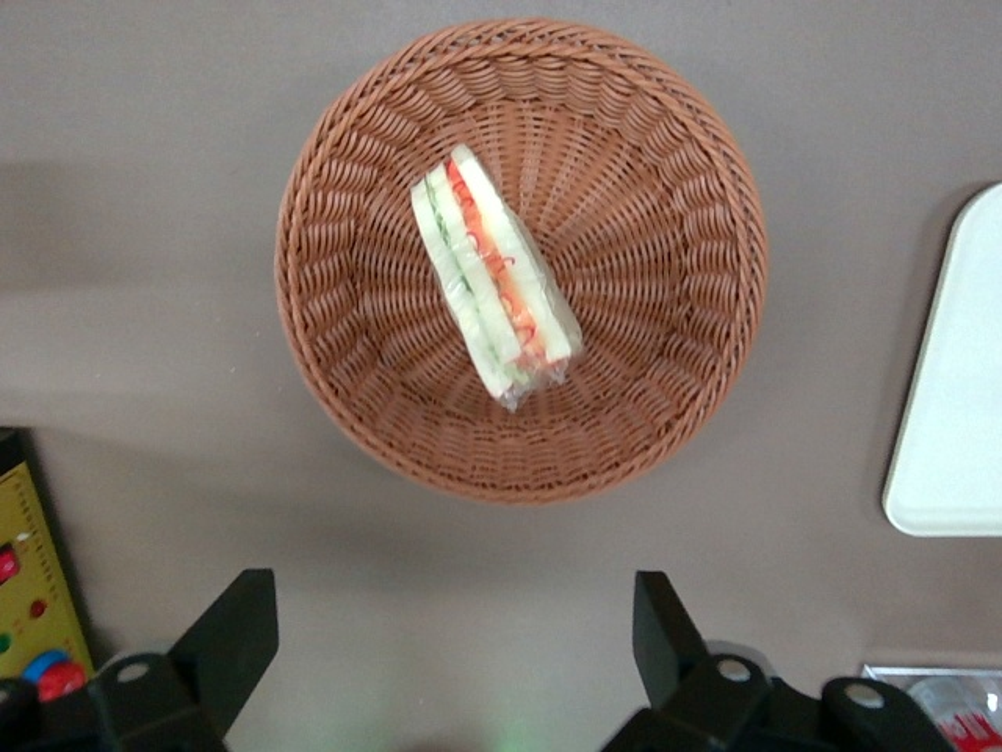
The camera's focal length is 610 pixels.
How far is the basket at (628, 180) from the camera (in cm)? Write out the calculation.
Real size ≈ 28.6 cm
Edge pixels: (276, 260), (766, 260)
Size in pixels = 766 − 276 = 490 px
Depth = focal length × real size / size in pixels = 610 × 28.6 / 490 = 35.6 cm
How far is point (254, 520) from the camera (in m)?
0.499
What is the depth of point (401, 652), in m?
0.550
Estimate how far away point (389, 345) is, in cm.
42.4
